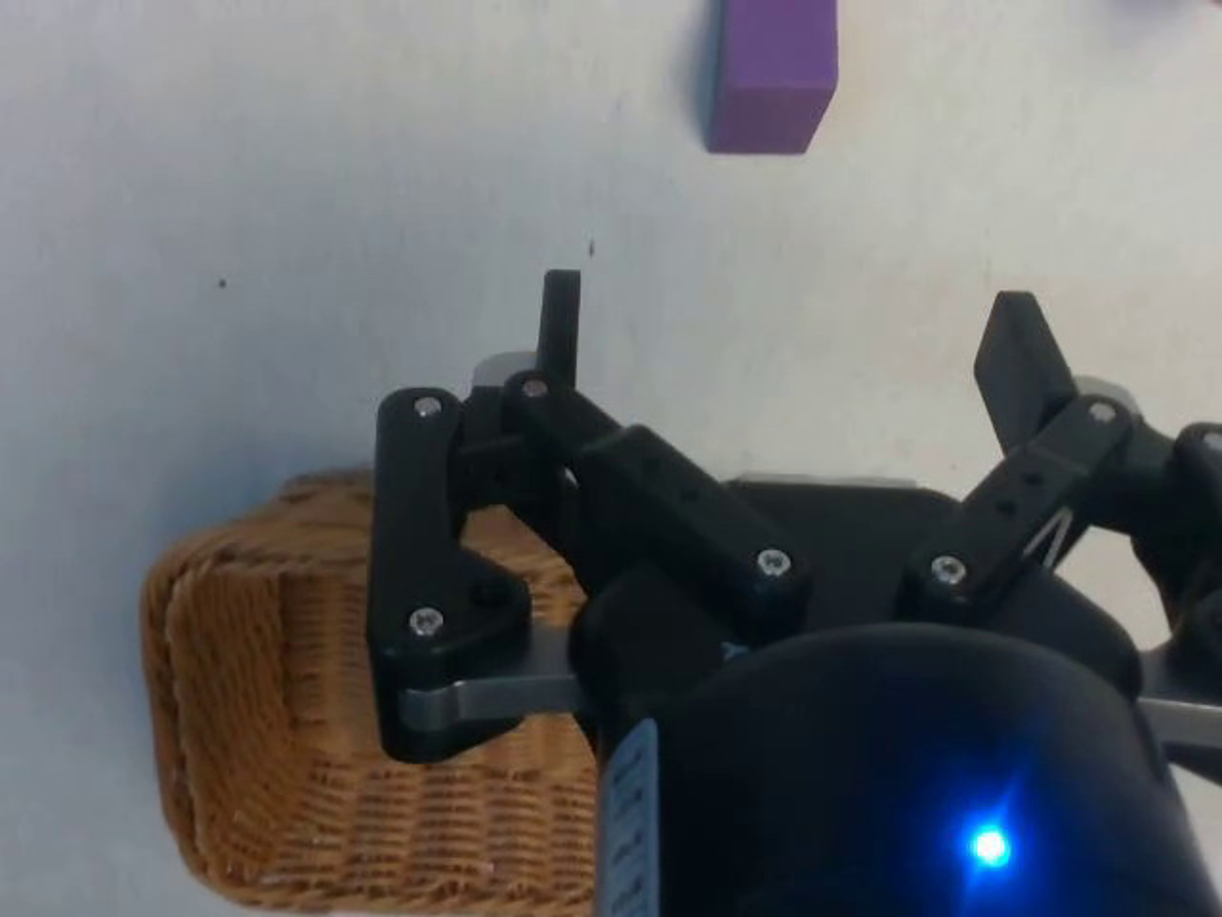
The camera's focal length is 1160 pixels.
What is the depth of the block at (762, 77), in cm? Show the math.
Real size: about 3.0 cm
Endpoints: (718, 77), (837, 77)
Apparent size = 837 - 718 = 119 px
Distance from the camera = focal length * real size / apparent size = 1160 * 3.0 / 119 = 29.2 cm
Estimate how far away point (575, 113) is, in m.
0.33
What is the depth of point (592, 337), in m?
0.37
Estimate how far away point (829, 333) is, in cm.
37.7
